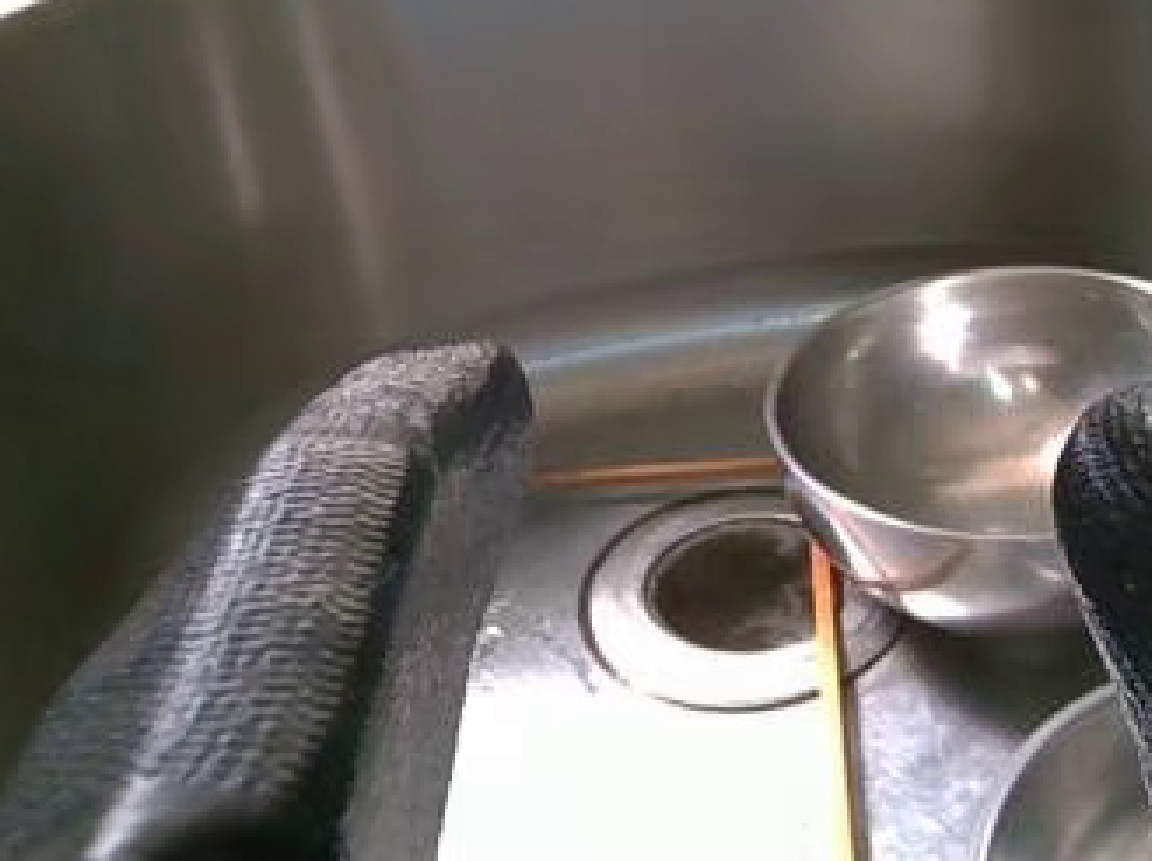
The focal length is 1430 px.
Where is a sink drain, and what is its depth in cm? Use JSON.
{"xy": [702, 600], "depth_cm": 48.0}
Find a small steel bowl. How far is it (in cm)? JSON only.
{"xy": [926, 407], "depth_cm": 47.6}
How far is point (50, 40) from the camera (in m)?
0.442
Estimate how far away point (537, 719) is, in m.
0.440
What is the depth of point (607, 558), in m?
0.502
